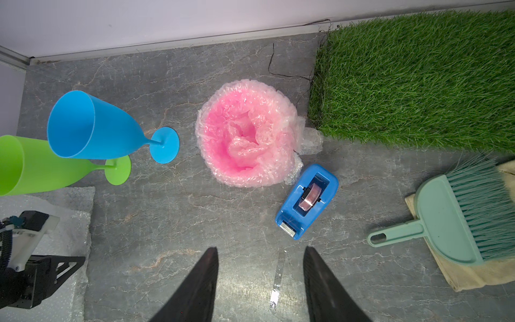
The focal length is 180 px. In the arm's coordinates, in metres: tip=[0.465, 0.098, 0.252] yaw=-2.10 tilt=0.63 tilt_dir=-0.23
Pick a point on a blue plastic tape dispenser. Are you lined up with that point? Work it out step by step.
Blue plastic tape dispenser: at (306, 200)
Going straight down, the gripper lands at: (286, 208)
Gap right in the image ~ 0.031 m
Gap up in the image ~ 0.015 m
Image right, in the arm's axes = (cos(yaw), sin(yaw)) = (cos(-2.10), sin(-2.10)) = (-0.505, -0.863)
Image up, in the arm's axes = (-sin(yaw), cos(yaw)) = (0.863, -0.505)
Move = gap right * image right + gap up * image up = 0.031 * (-0.505, -0.863) + 0.015 * (0.863, -0.505) = (-0.003, -0.034) m
Target = tip + move = (0.465, 0.098) + (-0.003, -0.034) = (0.462, 0.064) m
Distance to move = sqrt((-0.003)**2 + (-0.034)**2) = 0.034 m
Lined up (within 0.02 m)? 0.034 >= 0.02, so no
